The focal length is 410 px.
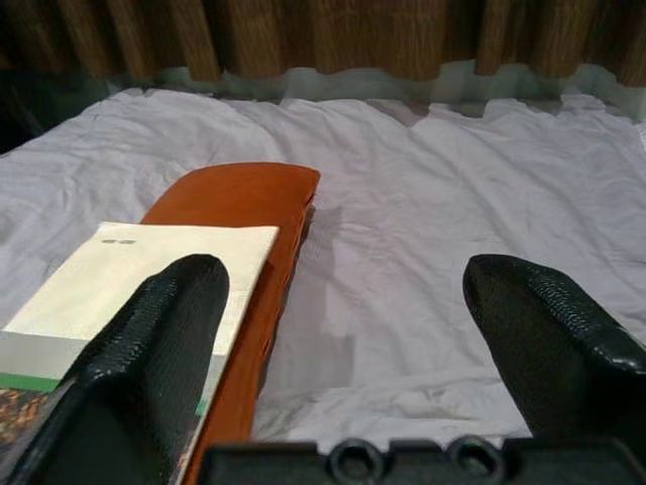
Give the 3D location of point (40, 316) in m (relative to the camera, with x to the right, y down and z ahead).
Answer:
(-0.237, 0.064, 0.343)

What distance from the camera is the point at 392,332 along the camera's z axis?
1.426 feet

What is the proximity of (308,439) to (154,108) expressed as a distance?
92.3 cm

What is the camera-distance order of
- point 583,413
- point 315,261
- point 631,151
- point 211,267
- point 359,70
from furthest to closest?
point 359,70 → point 631,151 → point 315,261 → point 211,267 → point 583,413

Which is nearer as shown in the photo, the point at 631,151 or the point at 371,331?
the point at 371,331

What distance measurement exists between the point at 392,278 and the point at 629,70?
626mm

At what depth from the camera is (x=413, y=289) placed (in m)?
0.485

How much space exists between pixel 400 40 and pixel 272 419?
0.714 m

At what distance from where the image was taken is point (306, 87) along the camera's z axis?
99.7cm

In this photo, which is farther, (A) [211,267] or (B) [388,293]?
(B) [388,293]

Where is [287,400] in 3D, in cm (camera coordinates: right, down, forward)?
(-3.2, 14.2, 36.1)

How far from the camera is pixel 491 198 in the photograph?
0.621m

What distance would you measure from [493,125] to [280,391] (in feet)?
2.234

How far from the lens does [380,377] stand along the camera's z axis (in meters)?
0.393

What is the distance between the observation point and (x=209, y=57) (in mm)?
940

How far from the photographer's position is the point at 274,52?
0.919 meters

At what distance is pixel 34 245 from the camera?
60.3 centimetres

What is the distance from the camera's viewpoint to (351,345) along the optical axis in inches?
16.83

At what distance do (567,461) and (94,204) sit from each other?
30.08 inches

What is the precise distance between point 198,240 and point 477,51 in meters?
0.680

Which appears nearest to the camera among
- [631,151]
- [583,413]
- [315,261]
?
[583,413]

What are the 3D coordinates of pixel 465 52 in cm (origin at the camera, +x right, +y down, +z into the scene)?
(29.4, -38.7, 84.1)
